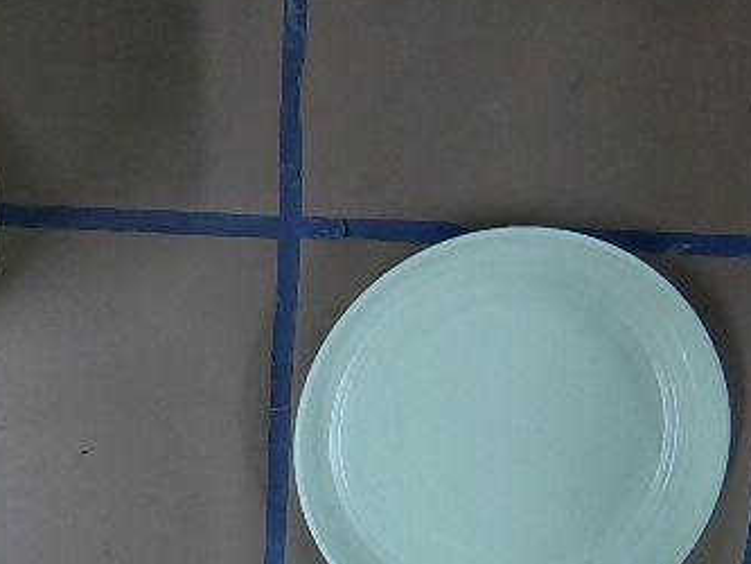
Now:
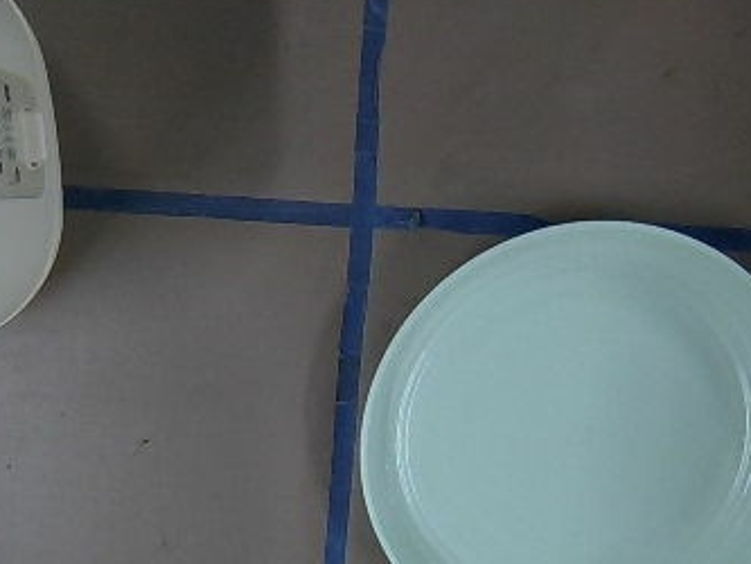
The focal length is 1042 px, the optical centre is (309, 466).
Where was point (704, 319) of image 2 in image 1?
[620, 319]
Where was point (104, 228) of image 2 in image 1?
[37, 245]
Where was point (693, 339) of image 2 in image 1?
[610, 338]
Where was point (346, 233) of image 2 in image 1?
[273, 244]
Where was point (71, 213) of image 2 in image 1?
[2, 230]
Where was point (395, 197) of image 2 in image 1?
[320, 208]
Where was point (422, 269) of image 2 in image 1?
[349, 277]
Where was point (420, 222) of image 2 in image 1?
[345, 232]
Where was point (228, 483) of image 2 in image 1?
[167, 491]
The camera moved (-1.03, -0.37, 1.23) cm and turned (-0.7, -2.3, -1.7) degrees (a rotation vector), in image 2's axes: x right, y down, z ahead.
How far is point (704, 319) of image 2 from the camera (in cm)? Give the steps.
Same point in image 1: (620, 319)
Lens distortion: small
With the camera's turn undone = (620, 319) rotated by (0.7, 2.3, 1.7) degrees = (671, 314)
Disparity in x = 671 − 704 = -33 px
Pixels from centre = 671 − 309 = 362 px
Depth = (focal length × move right − pixels from centre × move ahead) / disparity = (1042 × (-1.03) − 362 × 1.23) / (-33) = (-1073.26 − 445.26) / (-33) = -1518.52 / (-33) = 46.0 cm
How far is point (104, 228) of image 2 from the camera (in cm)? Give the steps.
Same point in image 1: (37, 245)
Lens distortion: small
With the camera's turn undone = (37, 245) rotated by (0.7, 2.3, 1.7) degrees = (87, 227)
Disparity in x = 87 − 104 = -17 px
Pixels from centre = 87 − 309 = -222 px
Depth = (focal length × move right − pixels from centre × move ahead) / disparity = (1042 × (-1.03) − (-222) × 1.23) / (-17) = (-1073.26 − (-273.06)) / (-17) = -800.2 / (-17) = 47.1 cm
